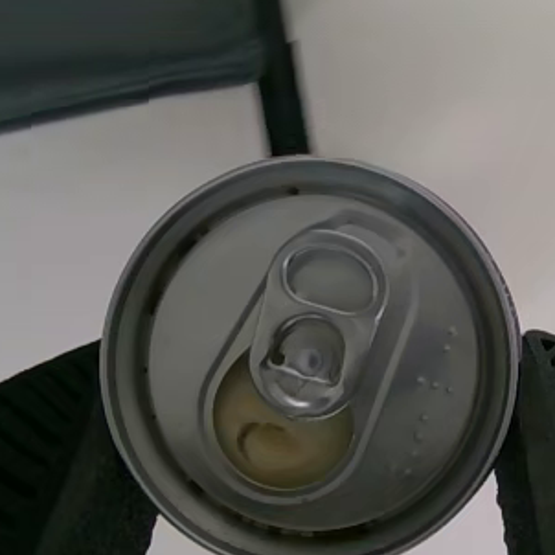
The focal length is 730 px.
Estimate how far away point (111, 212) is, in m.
0.29
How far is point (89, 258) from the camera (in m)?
0.29
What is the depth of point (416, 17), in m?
0.29
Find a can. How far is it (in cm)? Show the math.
Position in the image: (307, 364)
Edges: (104, 343), (515, 389)
Span in the image = √((515 − 104)² + (389 − 343)²) = 414 px
Physical span ≈ 5.5 cm
Depth = focal length × physical span / span in the image = 730 × 5.5 / 414 = 9.7 cm
